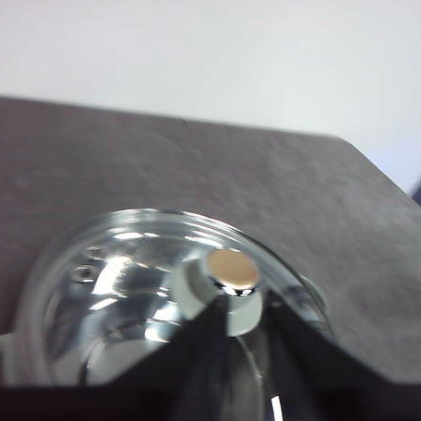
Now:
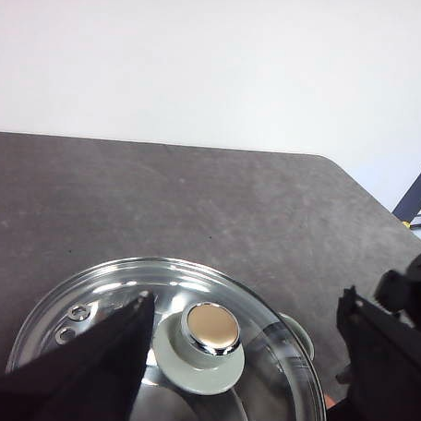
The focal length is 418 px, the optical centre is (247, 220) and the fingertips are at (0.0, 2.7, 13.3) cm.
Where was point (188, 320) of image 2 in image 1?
[208, 263]
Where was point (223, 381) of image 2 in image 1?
[240, 326]
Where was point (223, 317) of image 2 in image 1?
[244, 262]
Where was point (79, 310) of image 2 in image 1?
[95, 255]
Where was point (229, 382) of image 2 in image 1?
[245, 327]
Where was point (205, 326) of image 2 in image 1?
[225, 268]
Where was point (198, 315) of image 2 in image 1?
[219, 258]
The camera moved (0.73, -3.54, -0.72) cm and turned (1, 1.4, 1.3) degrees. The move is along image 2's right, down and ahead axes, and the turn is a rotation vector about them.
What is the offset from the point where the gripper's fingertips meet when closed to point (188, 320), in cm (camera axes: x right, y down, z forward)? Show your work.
Same point in image 1: (208, 263)
Lens distortion: small
Without the rotation = (208, 263) rotated by (-1, -1.4, -1.3) degrees = (199, 272)
Parallax in y = 272 - 320 = -48 px
Pixels from centre = 272 - 220 = 52 px
Depth = (focal length * move down - pixels from centre * move ahead) / parallax = (418 * (-3.54) - 52 * (-0.72)) / (-48) = (-1479.72 - (-37.44)) / (-48) = -1442.28 / (-48) = 30.0 cm
Right of the camera = (x - centre x) * depth / focal length = (188 - 247) * 30.0 / 418 = -4.2 cm
Down from the camera = (y - centre y) * depth / focal length = (320 - 220) * 30.0 / 418 = 7.2 cm
From the fingertips = (right, down, depth) - fingertips = (-4.2, 7.2, 30.0) - (0.0, 2.7, 13.3) = (-4.2, 4.5, 16.7) cm
Between the fingers? no
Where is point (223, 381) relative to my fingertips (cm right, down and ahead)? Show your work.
Same point in image 1: (240, 326)
Lens distortion: small
Without the rotation = (240, 326) rotated by (-1, -1.4, -1.3) degrees = (232, 334)
Parallax in y = 334 - 381 = -47 px
Pixels from centre = 334 - 220 = 114 px
Depth = (focal length * move down - pixels from centre * move ahead) / parallax = (418 * (-3.54) - 114 * (-0.72)) / (-47) = (-1479.72 - (-82.08)) / (-47) = -1397.64 / (-47) = 29.7 cm
Right of the camera = (x - centre x) * depth / focal length = (223 - 247) * 29.7 / 418 = -1.7 cm
Down from the camera = (y - centre y) * depth / focal length = (381 - 220) * 29.7 / 418 = 11.4 cm
From the fingertips = (right, down, depth) - fingertips = (-1.7, 11.4, 29.7) - (0.0, 2.7, 13.3) = (-1.7, 8.7, 16.4) cm
Between the fingers? no
